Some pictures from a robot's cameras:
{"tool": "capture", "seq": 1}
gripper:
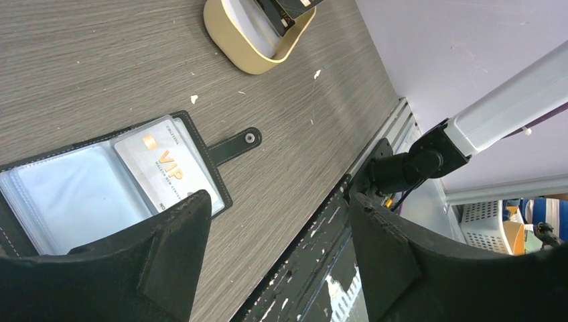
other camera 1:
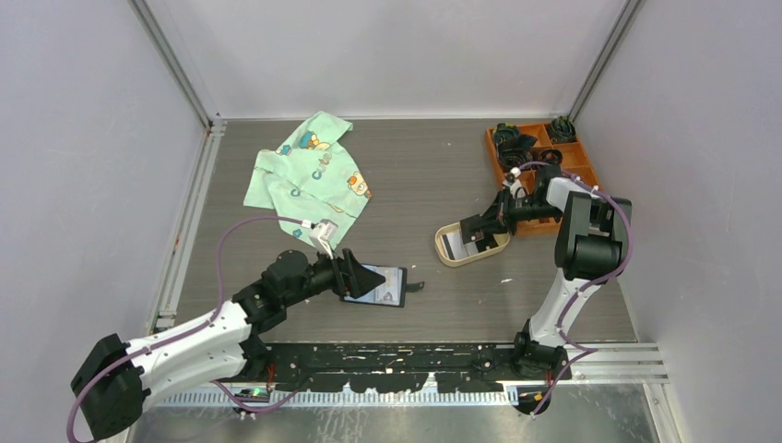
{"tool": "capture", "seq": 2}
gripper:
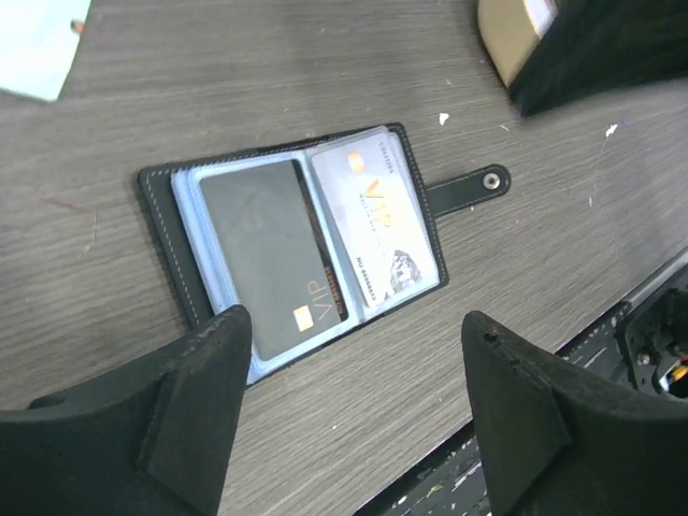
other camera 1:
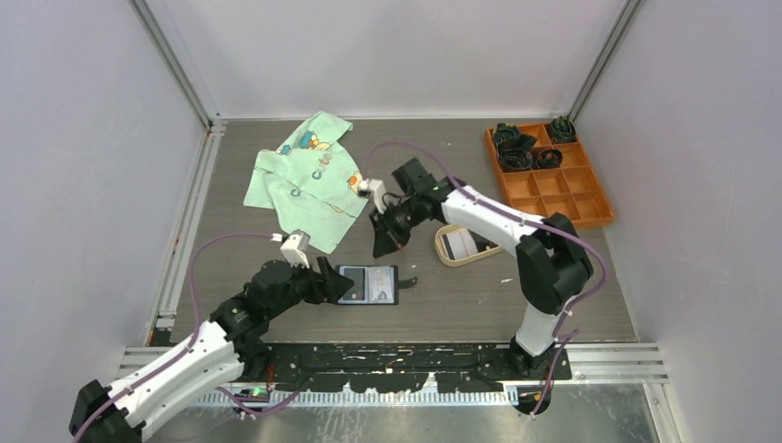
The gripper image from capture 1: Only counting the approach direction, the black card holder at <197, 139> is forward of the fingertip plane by 0.113 m.
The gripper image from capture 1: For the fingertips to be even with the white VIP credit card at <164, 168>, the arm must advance 0.070 m.
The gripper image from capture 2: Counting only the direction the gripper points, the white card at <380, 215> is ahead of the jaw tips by 0.101 m.
